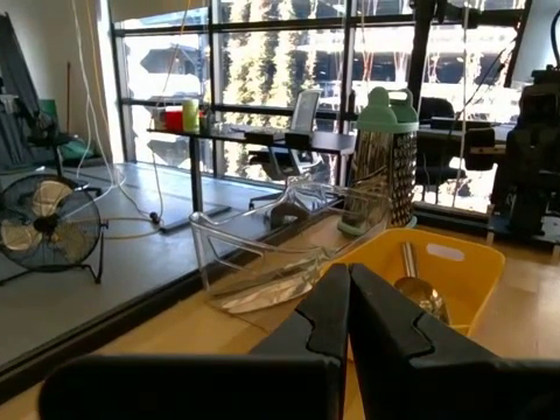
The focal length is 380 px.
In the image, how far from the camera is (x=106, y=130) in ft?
15.55

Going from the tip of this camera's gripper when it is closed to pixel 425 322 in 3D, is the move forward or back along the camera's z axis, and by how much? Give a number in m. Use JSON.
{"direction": "back", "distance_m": 0.041}

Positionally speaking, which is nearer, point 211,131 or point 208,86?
point 211,131

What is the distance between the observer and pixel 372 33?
3253 millimetres

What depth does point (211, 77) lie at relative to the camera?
421.6 centimetres

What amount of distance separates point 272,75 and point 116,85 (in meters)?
2.12

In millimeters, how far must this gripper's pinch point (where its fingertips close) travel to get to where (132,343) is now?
348

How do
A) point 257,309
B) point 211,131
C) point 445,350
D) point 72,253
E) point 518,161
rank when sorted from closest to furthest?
point 445,350, point 257,309, point 518,161, point 72,253, point 211,131

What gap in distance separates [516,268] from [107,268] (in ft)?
7.93

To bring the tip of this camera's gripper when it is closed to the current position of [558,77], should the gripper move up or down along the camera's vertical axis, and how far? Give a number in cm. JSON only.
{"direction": "up", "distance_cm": 22.4}

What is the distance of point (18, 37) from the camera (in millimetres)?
4108

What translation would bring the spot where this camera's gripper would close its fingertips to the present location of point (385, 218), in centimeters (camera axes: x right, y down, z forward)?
(15.9, -0.5, 51.3)

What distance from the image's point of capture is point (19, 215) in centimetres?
232.9

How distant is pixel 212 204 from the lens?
3.45m

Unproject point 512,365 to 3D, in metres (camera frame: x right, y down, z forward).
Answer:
(0.022, 0.015, 0.033)

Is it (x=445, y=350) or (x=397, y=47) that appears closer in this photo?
(x=445, y=350)

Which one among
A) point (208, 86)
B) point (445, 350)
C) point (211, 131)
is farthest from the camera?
point (208, 86)

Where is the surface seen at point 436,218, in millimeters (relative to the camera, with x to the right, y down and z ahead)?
(313, 17, 729)

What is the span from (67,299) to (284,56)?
9.288 feet

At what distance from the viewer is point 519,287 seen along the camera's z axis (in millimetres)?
501

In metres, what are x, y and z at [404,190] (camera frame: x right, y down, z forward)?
(0.219, -0.034, 0.650)

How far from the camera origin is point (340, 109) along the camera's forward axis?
3.55 meters

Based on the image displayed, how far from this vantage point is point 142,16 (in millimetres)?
4428

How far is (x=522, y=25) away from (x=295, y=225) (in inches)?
28.19

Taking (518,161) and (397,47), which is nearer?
(518,161)

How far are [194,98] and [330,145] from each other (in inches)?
107.21

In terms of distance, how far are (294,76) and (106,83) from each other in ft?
7.86
